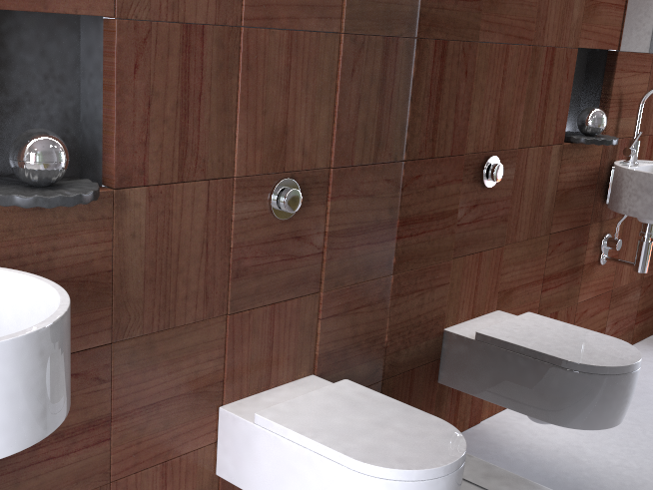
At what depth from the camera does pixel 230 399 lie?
2.08 m

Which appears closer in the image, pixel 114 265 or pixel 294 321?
pixel 114 265

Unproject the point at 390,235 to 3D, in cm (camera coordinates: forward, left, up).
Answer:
(241, -17, 3)

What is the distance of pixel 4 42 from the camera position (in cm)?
160

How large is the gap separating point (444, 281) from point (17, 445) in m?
1.40

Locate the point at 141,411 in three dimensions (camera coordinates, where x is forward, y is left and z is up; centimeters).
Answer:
(188, 40, -36)

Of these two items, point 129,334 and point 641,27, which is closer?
point 129,334

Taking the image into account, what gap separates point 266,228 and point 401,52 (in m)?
0.60

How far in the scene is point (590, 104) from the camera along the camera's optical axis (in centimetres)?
203

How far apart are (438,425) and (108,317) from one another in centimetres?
78

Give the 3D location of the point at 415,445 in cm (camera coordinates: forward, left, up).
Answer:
(189, -19, -43)

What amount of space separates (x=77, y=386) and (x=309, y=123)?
2.63ft

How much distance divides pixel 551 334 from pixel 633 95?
592 millimetres

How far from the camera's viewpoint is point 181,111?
1792 mm

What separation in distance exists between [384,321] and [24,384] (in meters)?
1.43

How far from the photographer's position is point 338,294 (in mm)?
2295

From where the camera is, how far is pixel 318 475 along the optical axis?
1.87 m

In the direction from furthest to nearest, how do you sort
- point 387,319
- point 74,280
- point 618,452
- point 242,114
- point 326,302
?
point 387,319
point 326,302
point 618,452
point 242,114
point 74,280

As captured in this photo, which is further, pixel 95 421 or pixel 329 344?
pixel 329 344

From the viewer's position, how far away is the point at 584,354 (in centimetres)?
211

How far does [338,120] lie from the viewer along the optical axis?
215cm

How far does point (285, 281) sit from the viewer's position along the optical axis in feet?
7.01

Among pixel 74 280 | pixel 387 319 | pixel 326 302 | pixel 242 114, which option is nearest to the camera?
pixel 74 280
